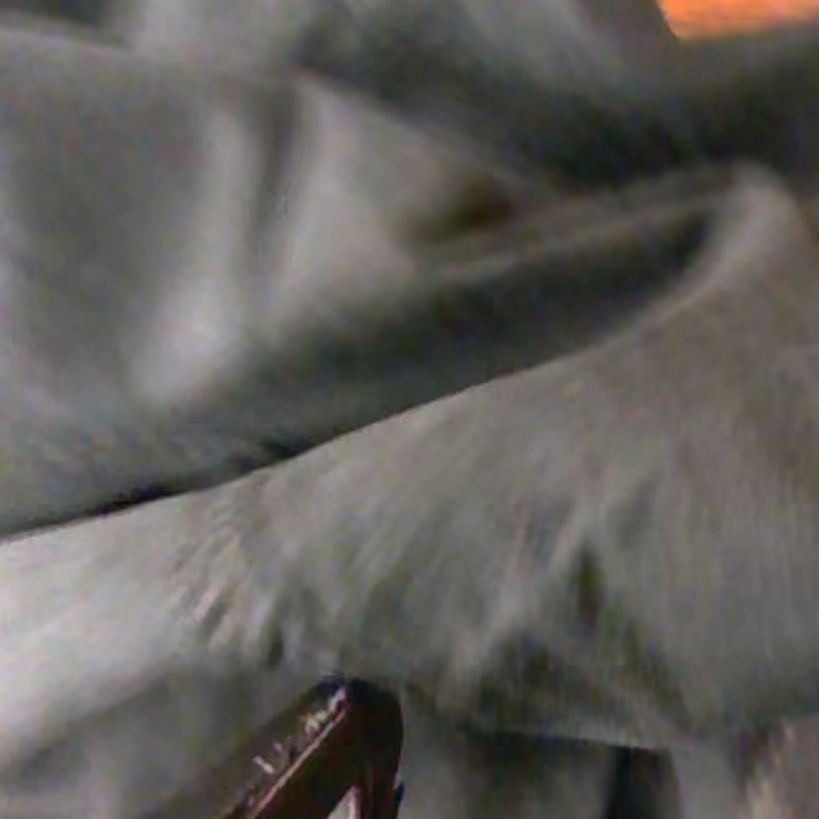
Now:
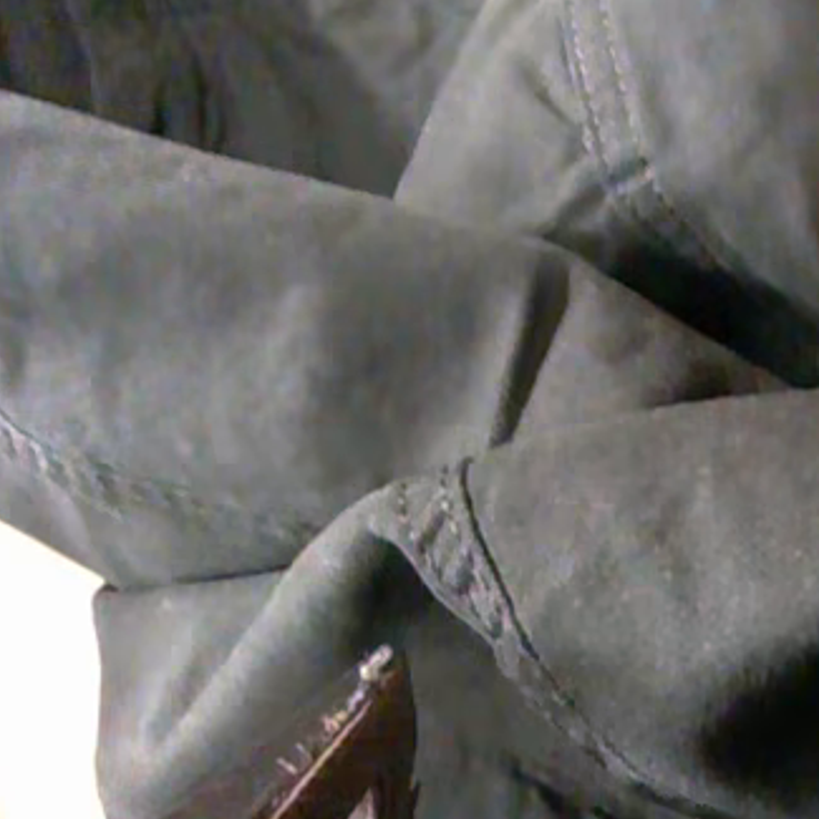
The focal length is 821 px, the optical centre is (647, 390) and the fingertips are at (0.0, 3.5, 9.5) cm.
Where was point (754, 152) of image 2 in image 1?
out of view
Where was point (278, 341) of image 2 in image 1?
out of view
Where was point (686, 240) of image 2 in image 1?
[433, 29]
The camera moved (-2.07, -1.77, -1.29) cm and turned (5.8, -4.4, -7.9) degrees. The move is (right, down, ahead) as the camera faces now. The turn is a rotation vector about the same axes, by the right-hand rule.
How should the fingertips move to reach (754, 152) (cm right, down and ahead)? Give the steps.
Match in image 1: out of view, so can't triangulate
Depth by eye: about 13.9 cm
Right of the camera = (x - centre x) * depth / focal length = (754 - 647) * 13.9 / 821 = 1.8 cm
Down from the camera = (y - centre y) * depth / focal length = (152 - 390) * 13.9 / 821 = -4.0 cm
From the fingertips = (right, down, depth) - fingertips = (1.8, -4.0, 13.9) - (0.0, 3.5, 9.5) = (1.8, -7.5, 4.4) cm
Would the fingertips close on that exact spot? no
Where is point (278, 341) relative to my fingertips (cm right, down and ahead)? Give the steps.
Match in image 1: out of view, so can't triangulate
Depth by eye: about 14.9 cm
Right of the camera = (x - centre x) * depth / focal length = (278 - 647) * 14.9 / 821 = -6.7 cm
Down from the camera = (y - centre y) * depth / focal length = (341 - 390) * 14.9 / 821 = -0.9 cm
From the fingertips = (right, down, depth) - fingertips = (-6.7, -0.9, 14.9) - (0.0, 3.5, 9.5) = (-6.7, -4.4, 5.4) cm
Would the fingertips close on that exact spot? no
